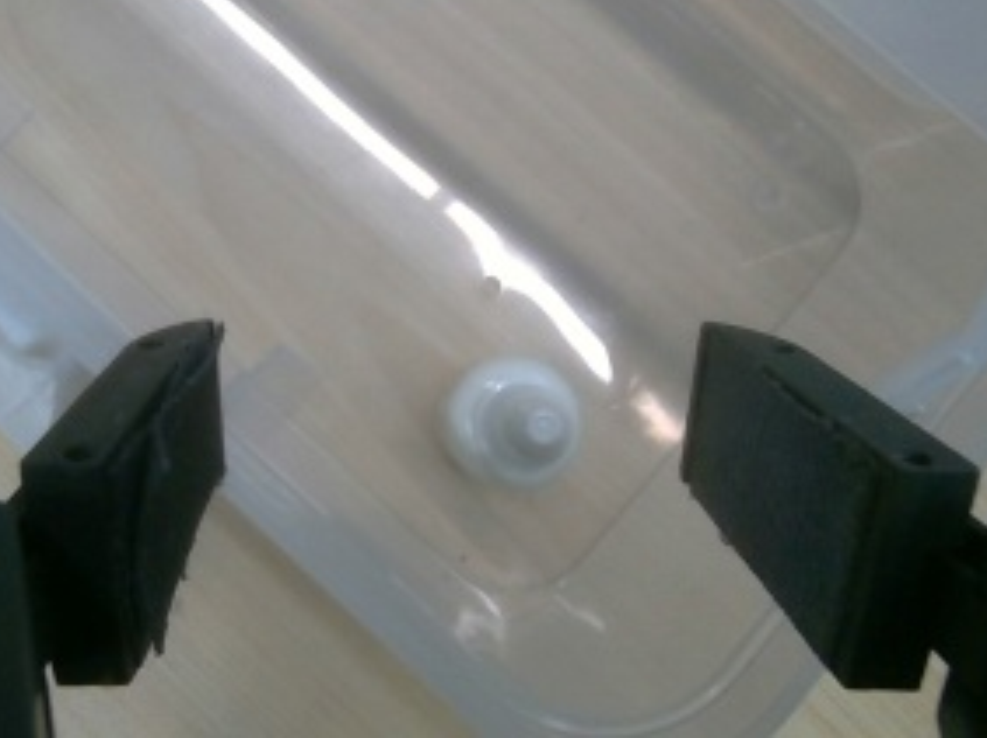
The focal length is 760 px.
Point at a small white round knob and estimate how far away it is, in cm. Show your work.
Pixel: (512, 410)
Endpoints: (446, 424), (579, 424)
Size in pixels = 579 - 446 = 133 px
Actual size: about 3.9 cm
Depth = focal length * actual size / size in pixels = 760 * 3.9 / 133 = 22.3 cm
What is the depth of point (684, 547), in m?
0.22
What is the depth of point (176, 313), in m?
0.23
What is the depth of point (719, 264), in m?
0.23
